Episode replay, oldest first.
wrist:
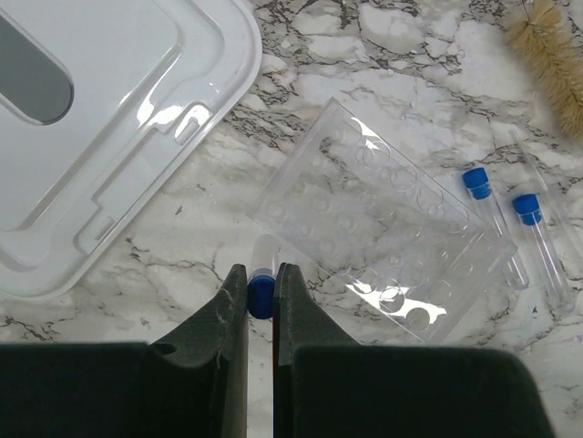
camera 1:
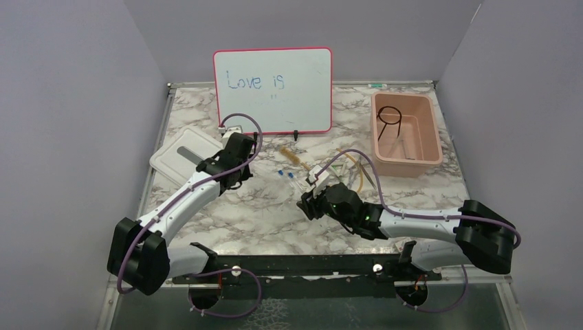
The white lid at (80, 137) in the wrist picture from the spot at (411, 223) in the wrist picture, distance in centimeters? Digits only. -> 19.8
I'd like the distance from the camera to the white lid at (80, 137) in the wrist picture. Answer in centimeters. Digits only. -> 21.3
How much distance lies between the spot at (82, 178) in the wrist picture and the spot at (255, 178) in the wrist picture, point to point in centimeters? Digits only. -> 9.7
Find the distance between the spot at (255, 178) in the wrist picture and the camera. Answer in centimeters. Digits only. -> 23.7
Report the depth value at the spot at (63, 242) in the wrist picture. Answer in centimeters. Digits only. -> 22.0
